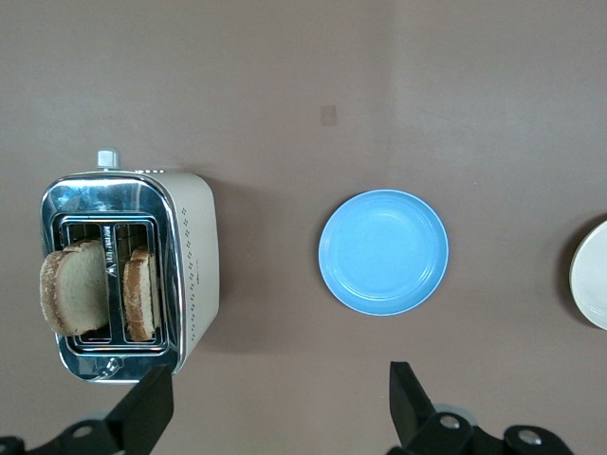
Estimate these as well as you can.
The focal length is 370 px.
(1) Camera distance of the point at (341,315)?
Solution: 60.4 cm
(2) What distance is the point at (558,315) from the camera at?
Solution: 59.8 cm
(3) Report the point-to-point distance between the point at (24,105) and the point at (332,405).
Solution: 68.8 cm
(4) distance from the point at (113,239) to the point at (449,252)?
Solution: 47.6 cm
(5) Camera distance of the point at (113,239)?
Solution: 40.3 cm
(6) How far does the camera sit from the point at (24,105)?
Solution: 55.4 cm
(7) Give the 3D distance separating the point at (558,315) and the point at (330,176).
Solution: 43.8 cm
(8) Please tell me the depth of the point at (332,405) as seen from the camera.
Solution: 63.3 cm
